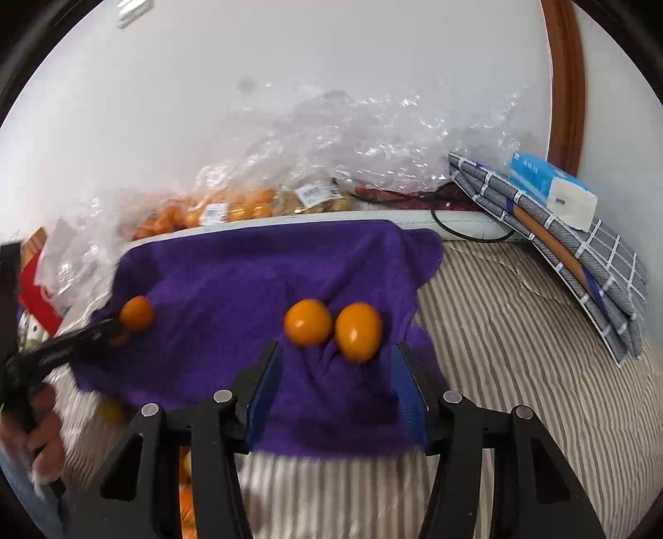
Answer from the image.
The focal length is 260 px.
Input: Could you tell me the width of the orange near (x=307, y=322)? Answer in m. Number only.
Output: 0.035
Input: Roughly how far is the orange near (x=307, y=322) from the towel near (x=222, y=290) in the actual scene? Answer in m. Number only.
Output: 0.124
